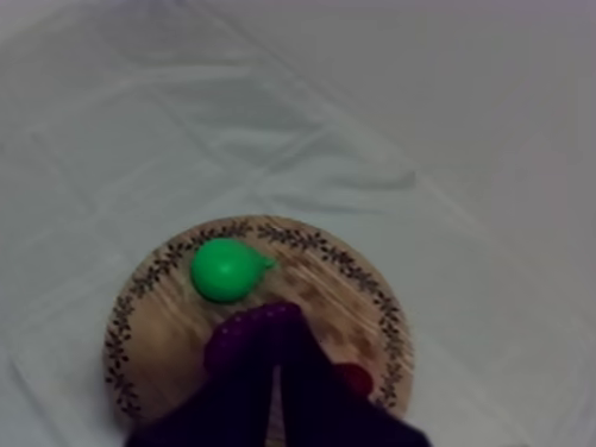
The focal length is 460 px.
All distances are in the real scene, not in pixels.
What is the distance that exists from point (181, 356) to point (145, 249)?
125 millimetres

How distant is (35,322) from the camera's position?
1.357 ft

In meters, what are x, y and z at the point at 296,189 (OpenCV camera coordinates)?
(-0.001, -0.040, 0.549)

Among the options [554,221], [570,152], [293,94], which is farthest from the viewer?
[293,94]

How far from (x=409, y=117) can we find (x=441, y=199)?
11.7cm

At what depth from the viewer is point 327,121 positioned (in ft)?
2.018

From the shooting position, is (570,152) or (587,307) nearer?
(570,152)

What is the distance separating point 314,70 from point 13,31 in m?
0.520

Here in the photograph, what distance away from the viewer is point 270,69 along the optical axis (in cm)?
65.4

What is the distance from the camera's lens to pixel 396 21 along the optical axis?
1.906 feet

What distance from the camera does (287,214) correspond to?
531 mm

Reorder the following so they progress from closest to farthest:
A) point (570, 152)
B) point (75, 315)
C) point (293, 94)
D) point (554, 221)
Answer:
point (75, 315) < point (570, 152) < point (554, 221) < point (293, 94)

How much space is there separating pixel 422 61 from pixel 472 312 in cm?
32.4

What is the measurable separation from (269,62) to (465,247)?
0.386 metres

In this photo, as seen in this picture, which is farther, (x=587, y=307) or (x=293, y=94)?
(x=293, y=94)

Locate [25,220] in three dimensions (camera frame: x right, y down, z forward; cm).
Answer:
(-31.5, -0.4, 47.0)

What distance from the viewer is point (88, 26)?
2.152 feet

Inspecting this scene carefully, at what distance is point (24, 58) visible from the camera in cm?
60.2

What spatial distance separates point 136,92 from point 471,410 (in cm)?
58.0

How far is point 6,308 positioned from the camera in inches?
16.30

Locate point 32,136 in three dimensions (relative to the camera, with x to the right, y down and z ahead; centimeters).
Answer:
(-34.9, -11.6, 53.1)

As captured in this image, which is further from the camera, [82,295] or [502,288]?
[502,288]

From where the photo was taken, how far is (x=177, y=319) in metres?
0.444
